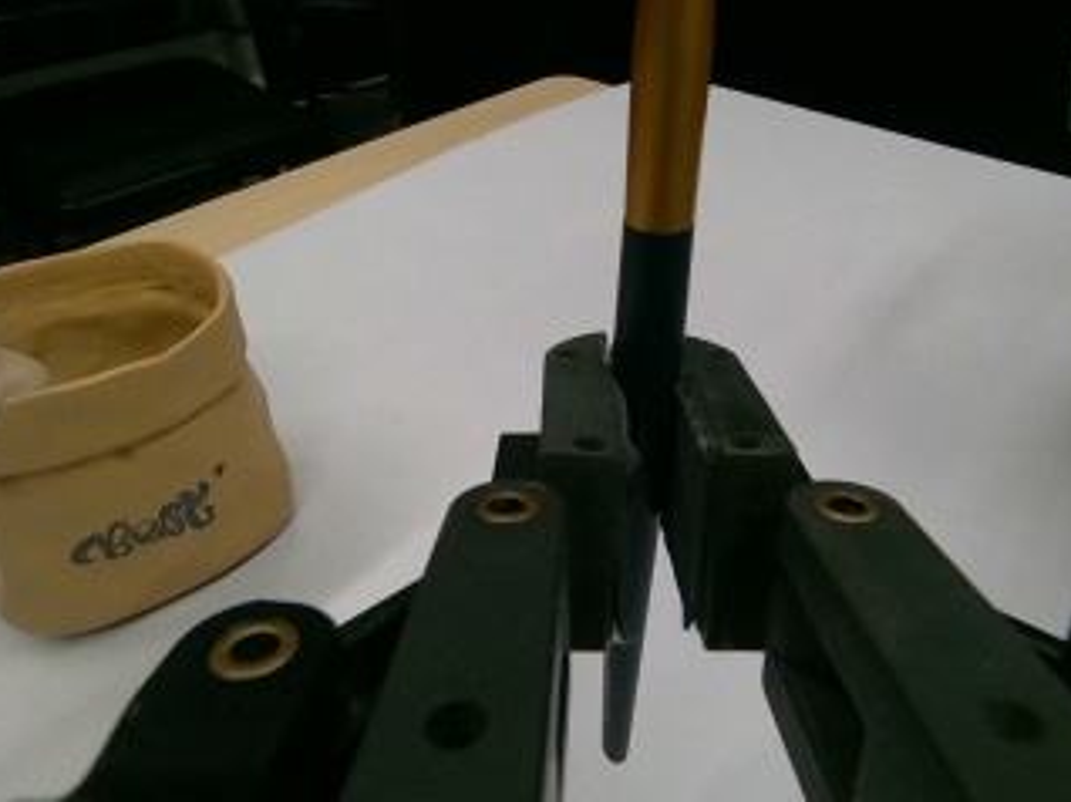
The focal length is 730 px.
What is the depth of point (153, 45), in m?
1.394
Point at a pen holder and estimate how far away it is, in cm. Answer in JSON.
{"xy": [116, 490], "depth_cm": 17.1}
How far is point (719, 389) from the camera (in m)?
0.091
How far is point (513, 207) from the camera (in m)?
0.387
